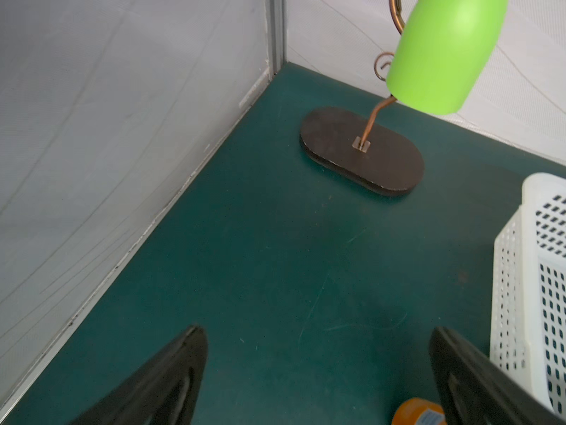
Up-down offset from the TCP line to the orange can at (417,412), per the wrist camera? down by 0.166 meters
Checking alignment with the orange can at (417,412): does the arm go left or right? right
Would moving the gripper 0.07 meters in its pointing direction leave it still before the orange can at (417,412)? no
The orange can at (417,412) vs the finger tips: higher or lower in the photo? lower
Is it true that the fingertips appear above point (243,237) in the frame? no
